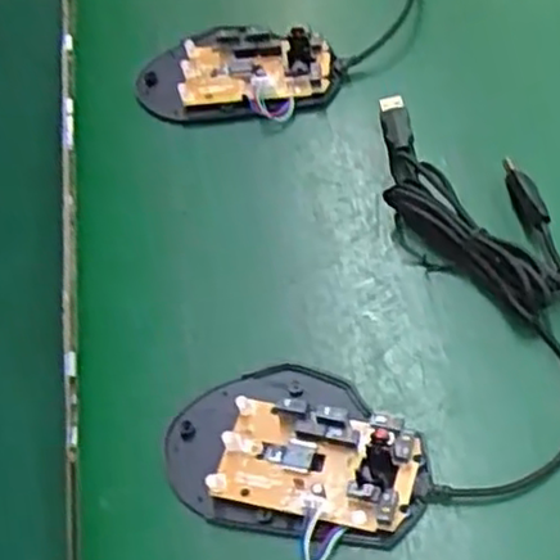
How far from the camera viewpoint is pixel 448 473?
1.088 ft

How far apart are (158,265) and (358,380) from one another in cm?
13.3

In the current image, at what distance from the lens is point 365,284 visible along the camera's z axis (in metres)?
0.39

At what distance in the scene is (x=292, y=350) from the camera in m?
0.38

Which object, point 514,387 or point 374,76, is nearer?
point 514,387

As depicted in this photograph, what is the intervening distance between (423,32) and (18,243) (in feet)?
0.80

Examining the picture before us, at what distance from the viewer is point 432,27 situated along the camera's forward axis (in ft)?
1.58

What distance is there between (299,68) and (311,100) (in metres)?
0.02

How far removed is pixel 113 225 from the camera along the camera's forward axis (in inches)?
18.50

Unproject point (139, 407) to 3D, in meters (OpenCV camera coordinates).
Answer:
(-0.060, 0.057, 0.378)

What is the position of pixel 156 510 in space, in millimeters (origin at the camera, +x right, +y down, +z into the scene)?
(-50, 95, 348)

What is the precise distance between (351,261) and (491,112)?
0.13m

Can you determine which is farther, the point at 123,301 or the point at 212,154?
the point at 212,154

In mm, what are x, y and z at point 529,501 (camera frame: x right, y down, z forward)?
(99, 88, 315)

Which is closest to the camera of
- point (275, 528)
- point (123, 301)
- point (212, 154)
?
point (275, 528)

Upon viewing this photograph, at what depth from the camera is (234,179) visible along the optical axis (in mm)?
462

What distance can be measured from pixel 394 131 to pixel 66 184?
179mm

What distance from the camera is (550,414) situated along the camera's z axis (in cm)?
33.2

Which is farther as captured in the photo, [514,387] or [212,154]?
[212,154]

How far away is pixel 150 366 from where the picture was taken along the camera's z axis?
15.51 inches

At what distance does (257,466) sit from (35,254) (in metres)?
0.18

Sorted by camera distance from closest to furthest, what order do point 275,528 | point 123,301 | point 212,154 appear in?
point 275,528 → point 123,301 → point 212,154

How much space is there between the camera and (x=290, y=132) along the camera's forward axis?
46.8 centimetres
